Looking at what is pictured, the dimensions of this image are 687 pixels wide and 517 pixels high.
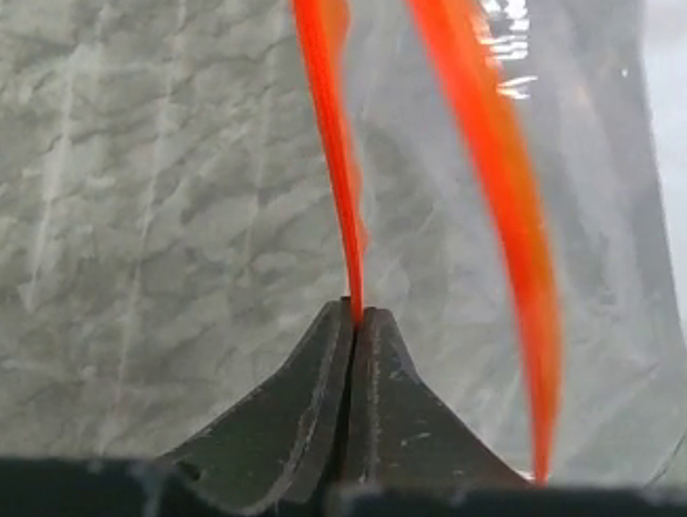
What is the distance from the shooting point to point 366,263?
0.977 feet

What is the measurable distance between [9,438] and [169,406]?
4.6cm

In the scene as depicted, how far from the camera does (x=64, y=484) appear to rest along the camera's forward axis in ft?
0.113

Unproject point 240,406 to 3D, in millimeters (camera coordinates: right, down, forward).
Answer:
(-12, 17, 99)

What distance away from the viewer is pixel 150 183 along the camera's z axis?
252 millimetres

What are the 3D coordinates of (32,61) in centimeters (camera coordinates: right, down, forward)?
(-8.6, -5.5, 23.2)

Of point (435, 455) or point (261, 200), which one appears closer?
point (435, 455)

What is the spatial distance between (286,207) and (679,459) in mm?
259

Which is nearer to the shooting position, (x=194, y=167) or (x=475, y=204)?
(x=194, y=167)

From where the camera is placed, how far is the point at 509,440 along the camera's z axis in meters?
0.340

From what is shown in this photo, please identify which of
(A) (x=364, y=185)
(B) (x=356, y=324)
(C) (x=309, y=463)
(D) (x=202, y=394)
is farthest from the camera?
(A) (x=364, y=185)

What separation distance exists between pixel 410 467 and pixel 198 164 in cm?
19.5

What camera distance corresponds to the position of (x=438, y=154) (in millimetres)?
317

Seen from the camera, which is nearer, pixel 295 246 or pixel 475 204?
pixel 295 246

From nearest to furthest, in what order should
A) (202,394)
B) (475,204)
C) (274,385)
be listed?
(274,385) → (202,394) → (475,204)

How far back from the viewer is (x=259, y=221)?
27.3cm

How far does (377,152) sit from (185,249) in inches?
3.26

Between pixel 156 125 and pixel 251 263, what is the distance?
0.053 metres

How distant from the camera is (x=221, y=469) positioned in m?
0.078

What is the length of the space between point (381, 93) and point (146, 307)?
116 millimetres

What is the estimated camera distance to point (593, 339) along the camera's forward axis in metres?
0.370

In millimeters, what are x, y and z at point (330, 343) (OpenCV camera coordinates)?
(-2, 12, 121)

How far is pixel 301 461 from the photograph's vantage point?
81mm
